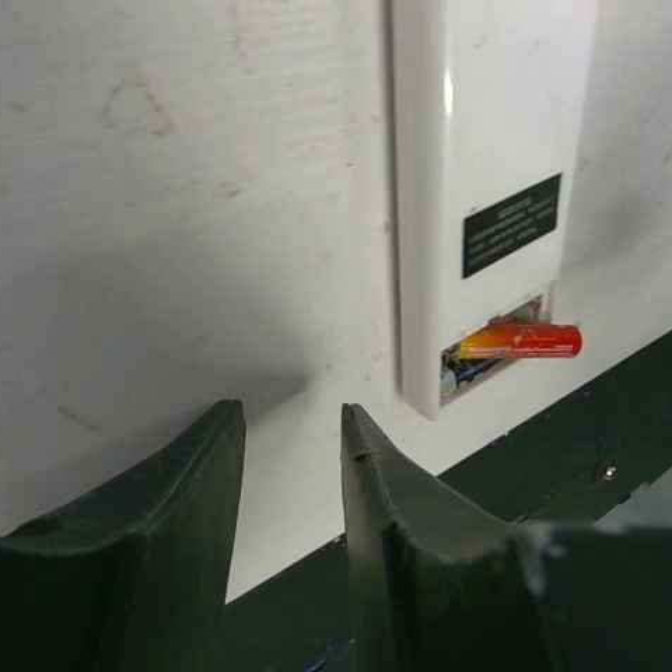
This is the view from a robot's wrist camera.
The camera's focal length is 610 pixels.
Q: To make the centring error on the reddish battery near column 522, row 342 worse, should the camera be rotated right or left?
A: left
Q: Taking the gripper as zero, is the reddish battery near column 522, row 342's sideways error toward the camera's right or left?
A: right
